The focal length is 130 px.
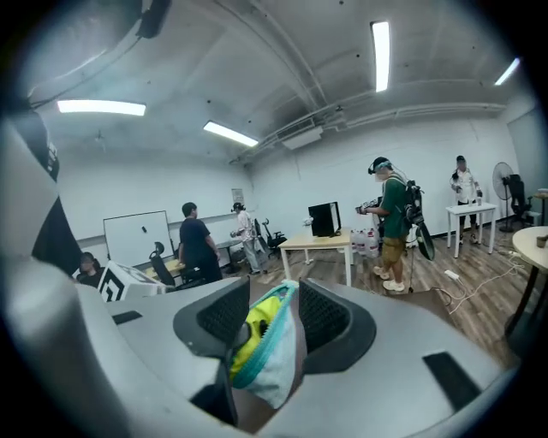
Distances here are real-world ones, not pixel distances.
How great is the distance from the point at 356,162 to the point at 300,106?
181.2 centimetres

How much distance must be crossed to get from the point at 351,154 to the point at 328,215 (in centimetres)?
199.0

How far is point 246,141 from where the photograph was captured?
8.230ft

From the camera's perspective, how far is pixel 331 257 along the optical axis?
2.657 m

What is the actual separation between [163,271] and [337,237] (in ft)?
7.688

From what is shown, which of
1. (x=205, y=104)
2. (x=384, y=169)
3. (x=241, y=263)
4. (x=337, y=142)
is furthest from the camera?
(x=241, y=263)

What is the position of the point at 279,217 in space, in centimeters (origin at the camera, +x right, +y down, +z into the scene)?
(17.9, 4.2, 399.7)

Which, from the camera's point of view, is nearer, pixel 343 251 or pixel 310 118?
pixel 310 118

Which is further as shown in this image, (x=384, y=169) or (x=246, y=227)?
(x=246, y=227)

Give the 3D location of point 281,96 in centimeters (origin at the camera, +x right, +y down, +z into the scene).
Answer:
(15.0, -241.3, 203.3)

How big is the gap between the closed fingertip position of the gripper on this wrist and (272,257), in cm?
357.4

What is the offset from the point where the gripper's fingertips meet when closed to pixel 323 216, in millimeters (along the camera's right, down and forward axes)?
(714, -58, 1673)

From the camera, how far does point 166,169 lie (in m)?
2.314

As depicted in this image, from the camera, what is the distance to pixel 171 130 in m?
1.973

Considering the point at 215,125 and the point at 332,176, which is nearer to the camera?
the point at 215,125

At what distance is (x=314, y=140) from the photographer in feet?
9.516

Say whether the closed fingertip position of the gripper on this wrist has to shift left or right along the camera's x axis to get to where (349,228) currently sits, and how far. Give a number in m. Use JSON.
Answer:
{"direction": "right", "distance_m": 1.243}

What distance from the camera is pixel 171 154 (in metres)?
2.410

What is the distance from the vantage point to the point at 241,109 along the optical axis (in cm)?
217.9

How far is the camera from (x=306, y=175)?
3.329 metres

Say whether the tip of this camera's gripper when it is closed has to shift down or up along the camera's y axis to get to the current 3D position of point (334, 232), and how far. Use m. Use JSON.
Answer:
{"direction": "down", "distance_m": 0.173}

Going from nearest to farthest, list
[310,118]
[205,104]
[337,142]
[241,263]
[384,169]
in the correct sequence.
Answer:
[384,169] < [205,104] < [310,118] < [337,142] < [241,263]

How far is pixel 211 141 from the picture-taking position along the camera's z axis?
9.258 ft

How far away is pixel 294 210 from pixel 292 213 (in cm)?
12.9

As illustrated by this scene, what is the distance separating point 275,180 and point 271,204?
744mm

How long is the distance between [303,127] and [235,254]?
358.8cm

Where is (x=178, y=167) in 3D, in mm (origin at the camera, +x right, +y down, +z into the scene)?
(-2253, -1165, 2545)
